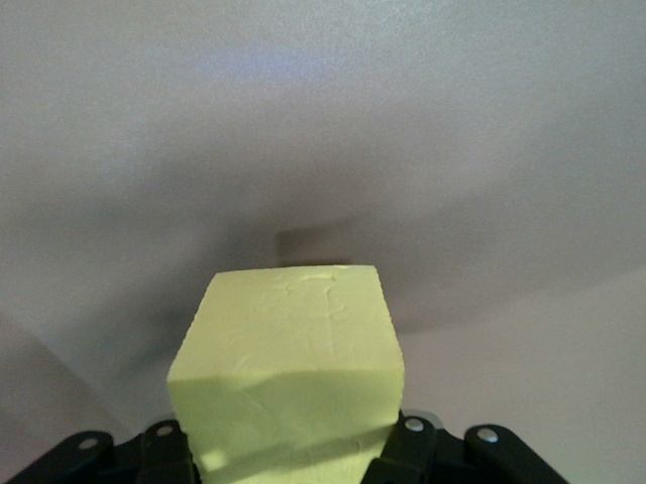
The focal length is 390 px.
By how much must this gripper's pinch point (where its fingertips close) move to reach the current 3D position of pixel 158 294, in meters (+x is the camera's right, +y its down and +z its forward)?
(-0.071, -0.034, 0.028)

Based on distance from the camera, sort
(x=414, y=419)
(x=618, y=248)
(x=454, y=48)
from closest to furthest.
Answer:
(x=414, y=419) < (x=454, y=48) < (x=618, y=248)

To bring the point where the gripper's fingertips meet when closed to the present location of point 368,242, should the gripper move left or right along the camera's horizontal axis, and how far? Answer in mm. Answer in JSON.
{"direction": "right", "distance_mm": 31}

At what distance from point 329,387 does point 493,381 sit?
15.0cm

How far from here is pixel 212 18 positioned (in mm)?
143

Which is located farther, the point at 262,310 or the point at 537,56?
the point at 537,56

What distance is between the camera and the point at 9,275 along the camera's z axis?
0.616ft

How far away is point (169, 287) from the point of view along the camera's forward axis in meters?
0.190

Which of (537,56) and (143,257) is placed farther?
(143,257)

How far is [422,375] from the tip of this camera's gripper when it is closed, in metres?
0.080

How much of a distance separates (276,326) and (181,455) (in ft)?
0.133

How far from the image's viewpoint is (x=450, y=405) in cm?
22.0

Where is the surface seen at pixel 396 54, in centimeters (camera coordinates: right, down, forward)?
(2.7, -7.2, 14.8)

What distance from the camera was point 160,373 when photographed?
0.695 ft

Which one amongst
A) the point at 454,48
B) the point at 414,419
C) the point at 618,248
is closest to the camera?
the point at 414,419

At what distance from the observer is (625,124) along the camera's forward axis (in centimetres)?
15.8

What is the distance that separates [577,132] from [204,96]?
152 millimetres

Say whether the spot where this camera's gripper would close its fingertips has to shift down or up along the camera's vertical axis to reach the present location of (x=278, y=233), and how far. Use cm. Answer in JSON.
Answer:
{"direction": "up", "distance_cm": 6.4}

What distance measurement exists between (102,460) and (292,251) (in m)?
0.106

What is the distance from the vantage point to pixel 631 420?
0.224 meters

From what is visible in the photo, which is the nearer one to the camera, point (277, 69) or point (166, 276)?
point (277, 69)

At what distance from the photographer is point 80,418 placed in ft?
0.742

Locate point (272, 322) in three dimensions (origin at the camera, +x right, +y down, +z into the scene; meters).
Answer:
(-0.016, 0.024, 0.117)

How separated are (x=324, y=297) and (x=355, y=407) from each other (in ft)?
0.123

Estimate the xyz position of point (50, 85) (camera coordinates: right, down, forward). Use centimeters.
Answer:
(-10.8, -6.3, 15.3)

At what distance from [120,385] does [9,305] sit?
0.069m

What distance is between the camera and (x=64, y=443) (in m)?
0.104
